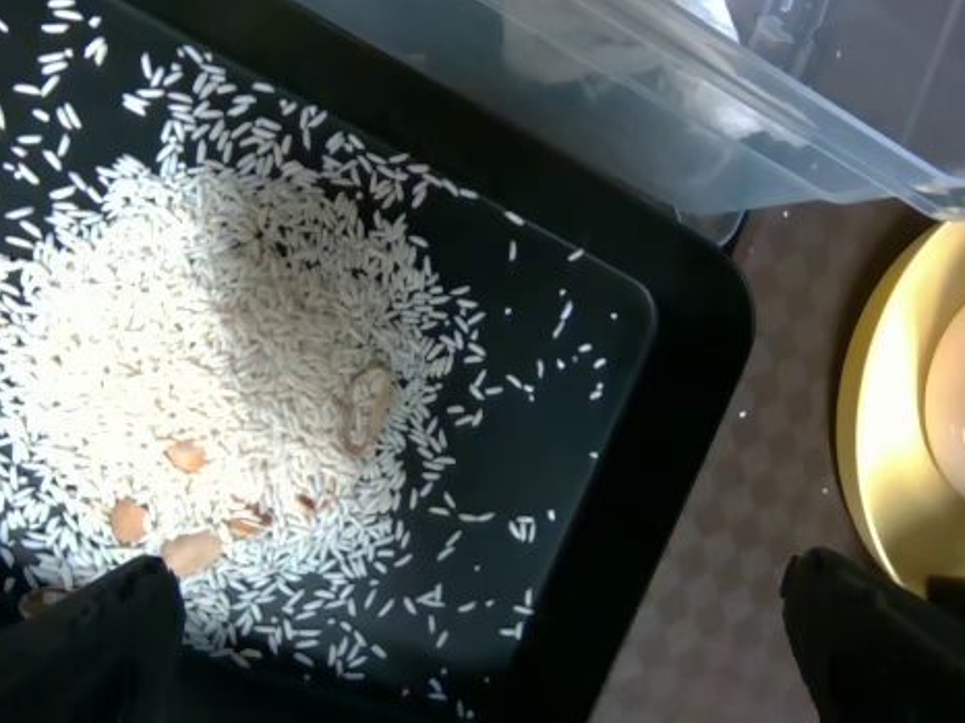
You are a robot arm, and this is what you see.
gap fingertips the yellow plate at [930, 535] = 261 millimeters.
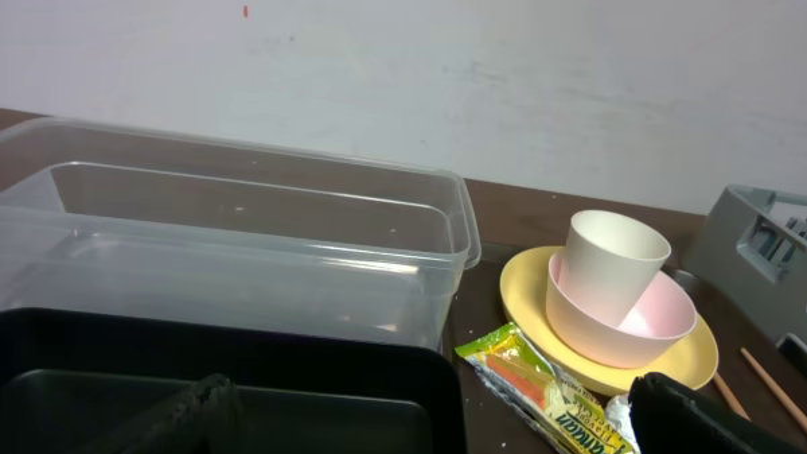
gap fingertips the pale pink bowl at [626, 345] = 263 millimeters.
